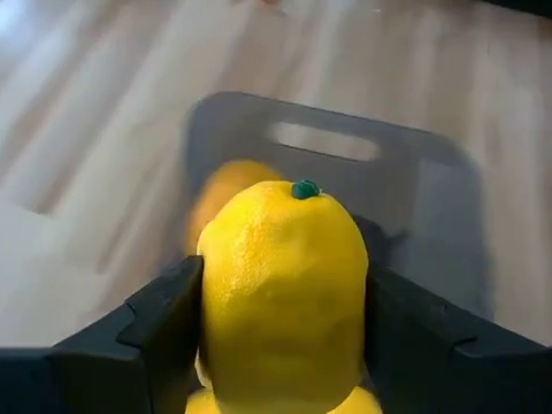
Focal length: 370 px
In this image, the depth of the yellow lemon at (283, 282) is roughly 0.08 meters.
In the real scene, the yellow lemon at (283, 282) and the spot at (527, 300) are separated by 0.23 meters, point to point.
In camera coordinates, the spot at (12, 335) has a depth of 0.19 meters.
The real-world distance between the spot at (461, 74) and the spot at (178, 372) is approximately 0.34 meters.
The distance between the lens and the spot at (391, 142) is 0.29 meters.
